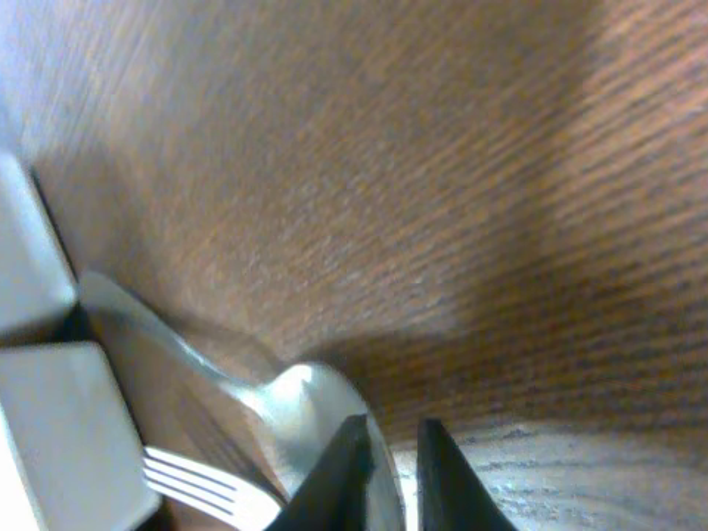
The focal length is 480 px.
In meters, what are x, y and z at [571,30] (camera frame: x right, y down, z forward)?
(0.034, -0.037, 0.072)

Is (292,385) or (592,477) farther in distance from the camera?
(292,385)

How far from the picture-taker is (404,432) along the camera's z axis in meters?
0.11

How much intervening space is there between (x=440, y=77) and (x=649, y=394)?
0.07 m

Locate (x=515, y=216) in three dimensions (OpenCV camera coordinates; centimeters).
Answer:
(2.9, -0.9, 8.4)

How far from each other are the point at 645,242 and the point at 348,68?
0.223 feet

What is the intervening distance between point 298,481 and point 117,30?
159mm

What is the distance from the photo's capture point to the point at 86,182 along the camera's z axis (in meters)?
0.21

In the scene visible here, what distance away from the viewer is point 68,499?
187 mm

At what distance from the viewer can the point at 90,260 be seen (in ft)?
0.73

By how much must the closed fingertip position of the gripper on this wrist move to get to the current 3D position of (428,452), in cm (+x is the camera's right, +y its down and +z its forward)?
(0.5, -0.5, -2.0)

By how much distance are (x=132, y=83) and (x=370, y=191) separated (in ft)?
0.35

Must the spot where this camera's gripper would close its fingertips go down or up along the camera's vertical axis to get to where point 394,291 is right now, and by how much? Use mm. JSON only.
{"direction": "up", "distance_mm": 29}

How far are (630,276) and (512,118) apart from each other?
0.03 metres

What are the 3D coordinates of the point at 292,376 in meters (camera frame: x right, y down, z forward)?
(-0.017, 0.032, 0.139)

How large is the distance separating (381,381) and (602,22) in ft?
0.28

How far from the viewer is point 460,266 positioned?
0.09 meters

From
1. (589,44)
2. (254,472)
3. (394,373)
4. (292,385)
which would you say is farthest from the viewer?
(254,472)

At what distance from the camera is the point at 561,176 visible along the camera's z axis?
0.253ft

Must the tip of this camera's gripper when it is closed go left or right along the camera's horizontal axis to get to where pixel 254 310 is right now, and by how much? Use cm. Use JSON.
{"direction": "left", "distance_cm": 3.6}

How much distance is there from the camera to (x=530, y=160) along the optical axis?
8.0 cm

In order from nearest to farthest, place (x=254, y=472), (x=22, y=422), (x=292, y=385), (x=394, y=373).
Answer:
(x=394, y=373) < (x=292, y=385) < (x=254, y=472) < (x=22, y=422)

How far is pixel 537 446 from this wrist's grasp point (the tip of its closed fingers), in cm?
2.9

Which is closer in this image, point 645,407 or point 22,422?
point 645,407

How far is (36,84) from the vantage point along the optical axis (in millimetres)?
223

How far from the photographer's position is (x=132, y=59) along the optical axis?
0.16 m
